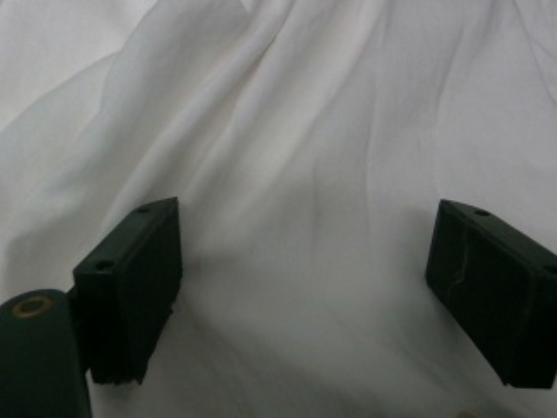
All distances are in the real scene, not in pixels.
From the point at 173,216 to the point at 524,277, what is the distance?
0.079m

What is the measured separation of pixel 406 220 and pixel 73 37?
0.158 metres

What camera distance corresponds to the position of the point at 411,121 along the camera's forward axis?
0.521 ft

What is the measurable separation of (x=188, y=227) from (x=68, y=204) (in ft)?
0.145

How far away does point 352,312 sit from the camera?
0.132 m

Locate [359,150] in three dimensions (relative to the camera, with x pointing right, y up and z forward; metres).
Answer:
(0.032, 0.023, 0.150)

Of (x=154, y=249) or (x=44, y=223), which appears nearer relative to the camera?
(x=154, y=249)

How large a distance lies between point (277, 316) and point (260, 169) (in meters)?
0.053

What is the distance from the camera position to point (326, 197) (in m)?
0.142

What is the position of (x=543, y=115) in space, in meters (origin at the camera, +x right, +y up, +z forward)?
(0.115, 0.040, 0.166)

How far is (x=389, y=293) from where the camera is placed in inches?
5.28

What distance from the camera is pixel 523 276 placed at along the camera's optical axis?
71 mm

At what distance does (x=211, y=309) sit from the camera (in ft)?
0.392

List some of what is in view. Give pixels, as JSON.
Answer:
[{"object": "cloth", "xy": [308, 131]}]

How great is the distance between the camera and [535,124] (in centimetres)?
16.5

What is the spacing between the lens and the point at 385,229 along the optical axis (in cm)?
14.3
